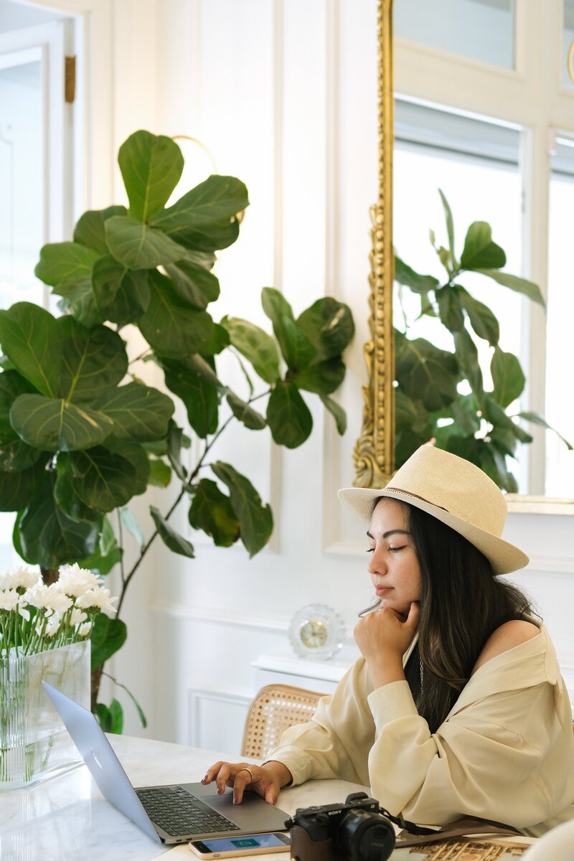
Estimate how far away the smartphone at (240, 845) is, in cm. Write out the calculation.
Edges: (193, 851), (289, 841)
Physical size parallel to the image plane: about 13.6 cm
Size in the image = sqrt((289 - 193)^2 + (851 - 841)^2) = 97 px
Focal length: about 1020 px
Distance = focal length * physical size / size in the image = 1020 * 13.6 / 97 = 143.0 cm
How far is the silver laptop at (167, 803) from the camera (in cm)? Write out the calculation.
Edges: (45, 689), (288, 819)
Physical size parallel to the image plane: about 42.0 cm
Size in the image = sqrt((288 - 45)^2 + (819 - 689)^2) = 276 px
Distance = focal length * physical size / size in the image = 1020 * 42.0 / 276 = 155.2 cm
